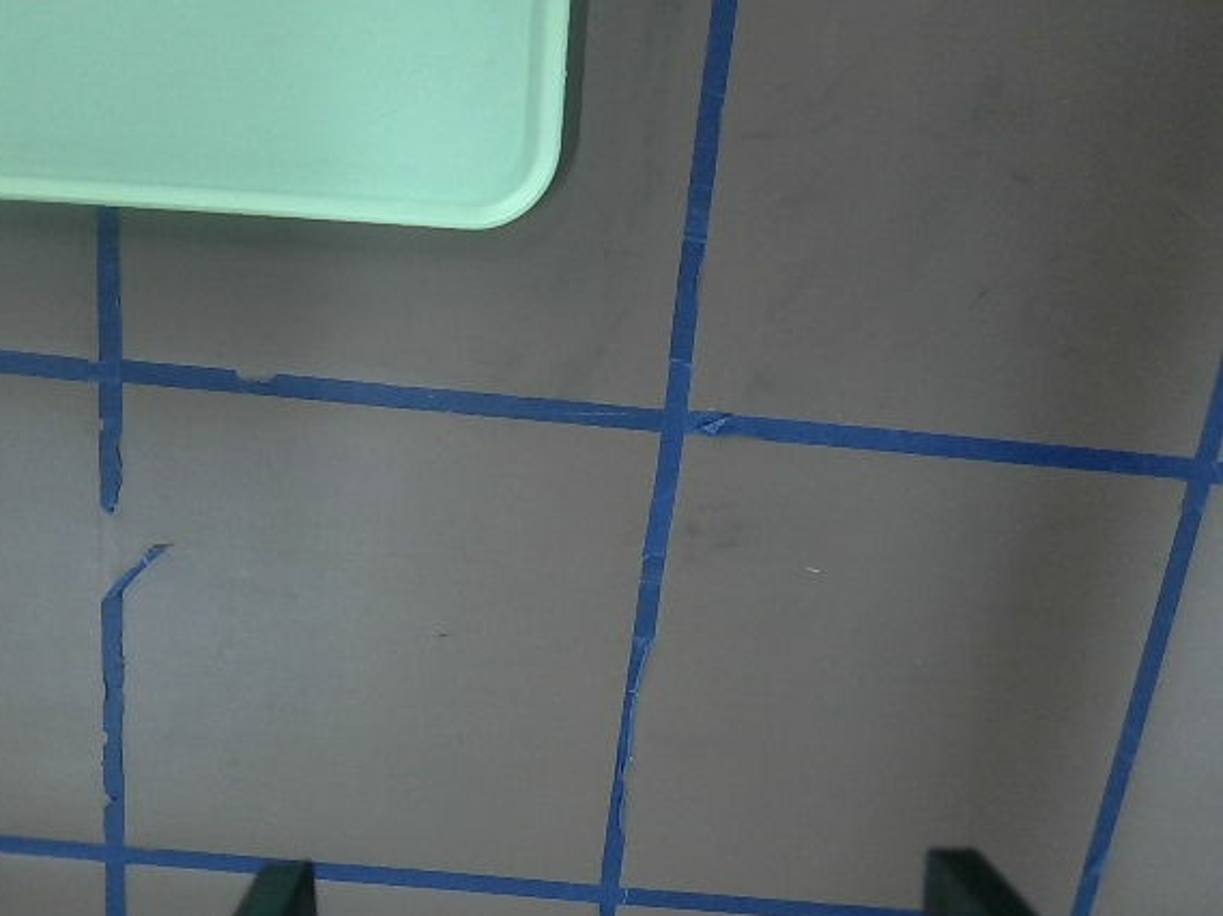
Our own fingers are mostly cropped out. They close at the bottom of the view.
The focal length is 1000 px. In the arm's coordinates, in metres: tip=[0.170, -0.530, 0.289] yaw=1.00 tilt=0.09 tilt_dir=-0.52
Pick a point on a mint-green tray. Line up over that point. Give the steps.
Mint-green tray: at (317, 108)
Spot straight below the gripper: (567, 523)
Gap right in the image ≈ -0.096 m
Gap up in the image ≈ 0.175 m
Image right, in the arm's axes = (cos(yaw), sin(yaw)) = (cos(1.00), sin(1.00)) = (0.540, 0.841)
Image up, in the arm's axes = (-sin(yaw), cos(yaw)) = (-0.841, 0.540)
Move = gap right × image right + gap up × image up = -0.096 × (0.540, 0.841) + 0.175 × (-0.841, 0.540) = (-0.199, 0.014) m
Target = tip + move = (0.170, -0.530) + (-0.199, 0.014) = (-0.029, -0.516) m
Length of the move = √((-0.199)² + 0.014²) = 0.199 m
Lined up already (within 0.02 m)? 0.199 ≥ 0.02, so no
